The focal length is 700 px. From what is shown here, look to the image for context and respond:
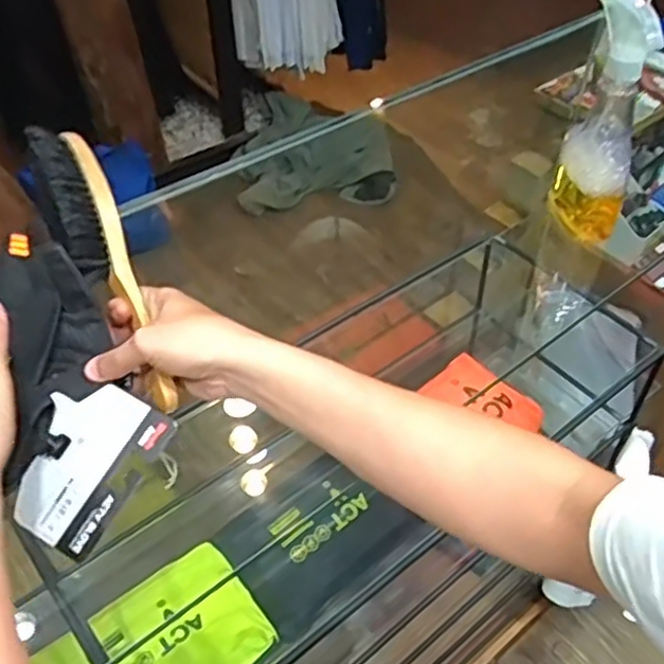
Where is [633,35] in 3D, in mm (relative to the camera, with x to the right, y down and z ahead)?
(245, -240, 560)

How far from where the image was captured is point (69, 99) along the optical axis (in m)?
2.411

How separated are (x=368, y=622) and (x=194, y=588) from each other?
484 mm

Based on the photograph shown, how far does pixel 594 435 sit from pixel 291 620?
2.424 feet

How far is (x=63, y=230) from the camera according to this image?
1.734 feet

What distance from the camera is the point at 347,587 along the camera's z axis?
1.016m

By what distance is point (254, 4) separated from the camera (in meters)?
2.451

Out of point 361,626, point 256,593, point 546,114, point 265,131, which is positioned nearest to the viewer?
point 256,593

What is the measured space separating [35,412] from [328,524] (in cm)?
65.1

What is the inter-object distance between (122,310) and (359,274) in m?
1.909

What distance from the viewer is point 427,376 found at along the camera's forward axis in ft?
4.738

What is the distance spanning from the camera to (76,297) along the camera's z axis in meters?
0.531

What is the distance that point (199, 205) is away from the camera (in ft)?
8.417

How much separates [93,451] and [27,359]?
0.312 feet

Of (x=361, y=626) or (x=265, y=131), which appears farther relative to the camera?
(x=265, y=131)

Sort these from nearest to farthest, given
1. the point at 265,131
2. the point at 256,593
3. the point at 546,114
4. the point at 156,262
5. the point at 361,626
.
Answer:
the point at 256,593, the point at 546,114, the point at 361,626, the point at 156,262, the point at 265,131

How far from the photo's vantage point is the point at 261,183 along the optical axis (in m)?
2.662

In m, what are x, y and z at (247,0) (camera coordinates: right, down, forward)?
(-0.283, -1.123, 2.447)

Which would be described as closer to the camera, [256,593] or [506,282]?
[256,593]

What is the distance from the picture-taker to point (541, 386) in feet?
4.767

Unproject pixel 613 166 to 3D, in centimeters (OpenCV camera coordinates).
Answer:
(26.1, -15.2, 63.7)

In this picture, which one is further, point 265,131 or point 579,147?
point 265,131

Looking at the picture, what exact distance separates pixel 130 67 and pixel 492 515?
2246 mm
